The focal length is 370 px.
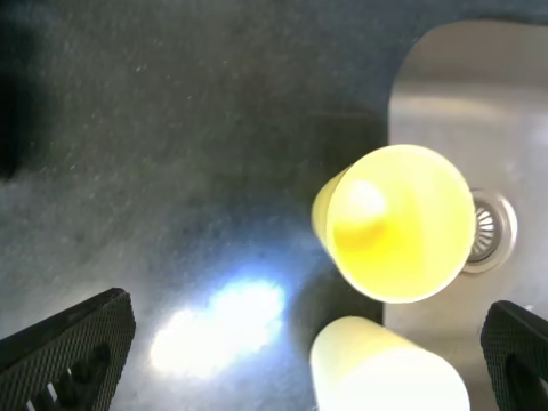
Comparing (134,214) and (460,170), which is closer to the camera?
(134,214)

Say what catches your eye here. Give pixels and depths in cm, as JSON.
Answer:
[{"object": "yellow cup", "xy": [399, 223], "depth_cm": 23.3}, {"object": "white cup", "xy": [388, 368], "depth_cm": 17.2}]

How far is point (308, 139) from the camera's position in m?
0.259

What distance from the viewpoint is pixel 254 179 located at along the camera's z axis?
253 mm

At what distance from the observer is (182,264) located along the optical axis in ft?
0.808

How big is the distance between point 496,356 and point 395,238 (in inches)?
5.97

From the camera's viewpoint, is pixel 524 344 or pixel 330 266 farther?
pixel 330 266

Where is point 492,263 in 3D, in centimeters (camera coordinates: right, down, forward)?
(17.1, 4.5, 28.0)

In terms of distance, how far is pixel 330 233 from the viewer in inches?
6.65

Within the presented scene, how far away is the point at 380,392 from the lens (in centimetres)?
17.1

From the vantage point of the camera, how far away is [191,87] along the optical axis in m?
0.247

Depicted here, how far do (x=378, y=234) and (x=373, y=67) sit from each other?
12.1 centimetres

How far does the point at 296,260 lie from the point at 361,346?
0.259ft

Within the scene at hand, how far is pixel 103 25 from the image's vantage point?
0.781ft

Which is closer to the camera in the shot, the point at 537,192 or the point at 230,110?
the point at 230,110

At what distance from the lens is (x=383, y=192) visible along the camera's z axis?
24.6 cm

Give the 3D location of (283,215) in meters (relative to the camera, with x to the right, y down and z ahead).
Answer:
(0.007, 0.007, 0.256)

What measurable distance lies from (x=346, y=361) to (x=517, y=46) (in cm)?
27.6
